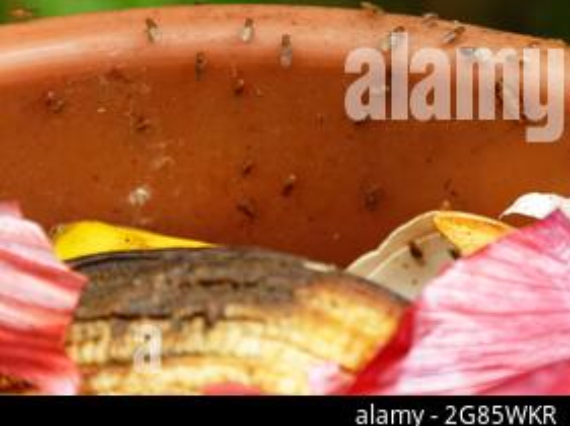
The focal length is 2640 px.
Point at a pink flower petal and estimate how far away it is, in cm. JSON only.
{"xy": [518, 313], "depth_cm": 30.6}
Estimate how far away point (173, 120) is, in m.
0.35
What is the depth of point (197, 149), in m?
0.35
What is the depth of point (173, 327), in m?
0.31
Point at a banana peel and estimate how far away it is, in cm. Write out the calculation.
Location: (242, 305)
Opposite edges: (72, 325), (510, 228)
Span in pixels = √((510 − 72)² + (325 − 228)²) = 449 px
True span ≈ 5.2 cm
Distance = focal length × true span ÷ span in pixels = 2640 × 5.2 ÷ 449 = 30.6 cm
